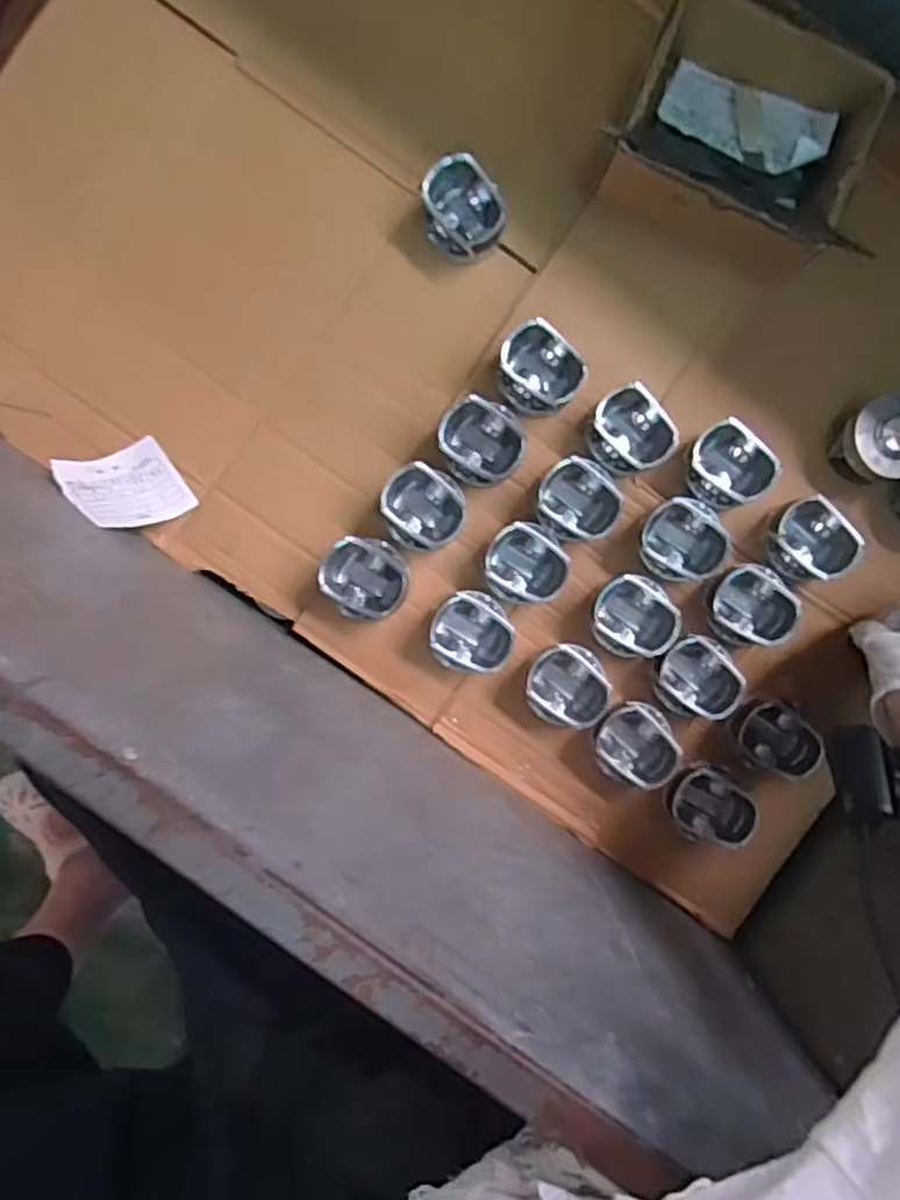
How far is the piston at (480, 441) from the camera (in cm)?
66.7
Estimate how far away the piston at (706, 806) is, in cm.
68.4
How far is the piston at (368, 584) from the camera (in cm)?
66.7
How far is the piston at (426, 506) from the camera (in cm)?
66.9
